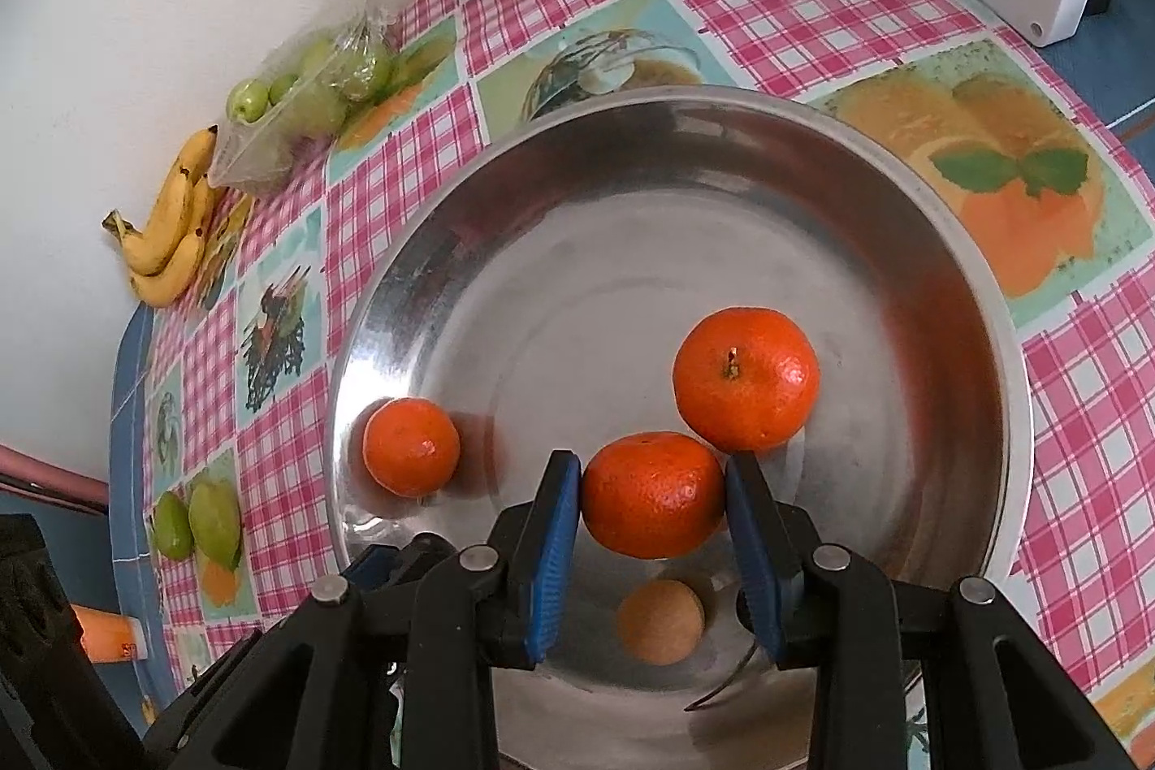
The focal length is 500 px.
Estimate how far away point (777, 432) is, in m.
0.123
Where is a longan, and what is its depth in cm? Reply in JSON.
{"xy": [659, 620], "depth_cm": 12.3}
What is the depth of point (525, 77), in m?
0.234
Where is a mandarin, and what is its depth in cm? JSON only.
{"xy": [655, 499], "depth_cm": 11.2}
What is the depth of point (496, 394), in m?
0.184
